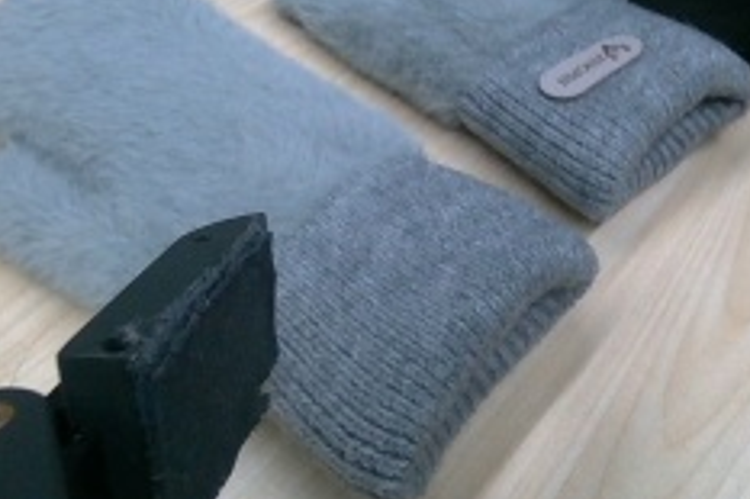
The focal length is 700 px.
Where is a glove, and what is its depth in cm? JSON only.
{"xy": [165, 130], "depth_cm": 19.9}
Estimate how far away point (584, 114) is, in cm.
20.0
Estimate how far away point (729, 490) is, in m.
0.16
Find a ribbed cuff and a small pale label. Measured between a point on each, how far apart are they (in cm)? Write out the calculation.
Ribbed cuff: pixel (429, 275), depth ≈ 16.2 cm
Small pale label: pixel (574, 75), depth ≈ 21.1 cm
Offset in the image plane ≈ 6.9 cm
Depth offset = 21.1 − 16.2 = 4.9 cm
Straight-line distance = √(offset in the image plane² + depth offset²) = √(6.9² + 4.9²) = 8.5 cm
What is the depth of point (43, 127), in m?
0.21
